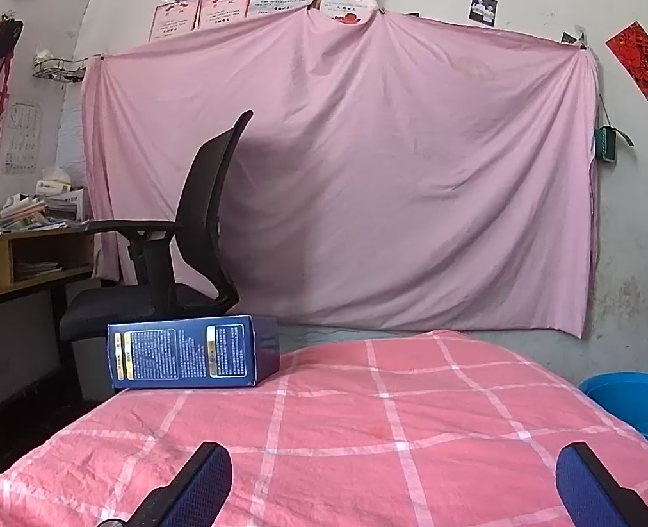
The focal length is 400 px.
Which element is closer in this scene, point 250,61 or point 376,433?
point 376,433

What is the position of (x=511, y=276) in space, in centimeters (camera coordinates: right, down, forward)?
(64.2, 2.8, 125.2)

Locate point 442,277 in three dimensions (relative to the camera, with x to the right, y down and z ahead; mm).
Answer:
(389, 43, 1261)

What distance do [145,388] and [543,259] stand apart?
130.0cm

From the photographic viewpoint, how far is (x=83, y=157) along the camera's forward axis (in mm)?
1248

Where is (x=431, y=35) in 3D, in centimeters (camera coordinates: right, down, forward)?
(33.6, -83.7, 120.9)

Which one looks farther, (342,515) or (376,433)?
(376,433)

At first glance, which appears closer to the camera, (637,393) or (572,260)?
(637,393)

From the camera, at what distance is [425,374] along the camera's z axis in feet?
1.448

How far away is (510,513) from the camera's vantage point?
183mm

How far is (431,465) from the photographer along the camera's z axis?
24.6 cm

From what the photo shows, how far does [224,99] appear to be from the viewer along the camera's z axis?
1260 millimetres

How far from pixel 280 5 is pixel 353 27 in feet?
0.988

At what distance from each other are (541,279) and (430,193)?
19.88 inches

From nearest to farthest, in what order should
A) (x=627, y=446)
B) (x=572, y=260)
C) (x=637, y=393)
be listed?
(x=627, y=446) < (x=637, y=393) < (x=572, y=260)

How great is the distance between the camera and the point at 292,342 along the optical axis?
1.353 metres

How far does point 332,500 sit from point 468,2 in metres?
1.629

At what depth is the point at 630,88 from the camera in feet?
3.870

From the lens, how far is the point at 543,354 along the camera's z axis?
1300mm

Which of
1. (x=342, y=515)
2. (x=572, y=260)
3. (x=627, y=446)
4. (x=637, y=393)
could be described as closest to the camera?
(x=342, y=515)

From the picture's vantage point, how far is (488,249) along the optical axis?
4.057ft

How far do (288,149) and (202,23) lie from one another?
2.247 feet

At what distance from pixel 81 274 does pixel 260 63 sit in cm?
92.1
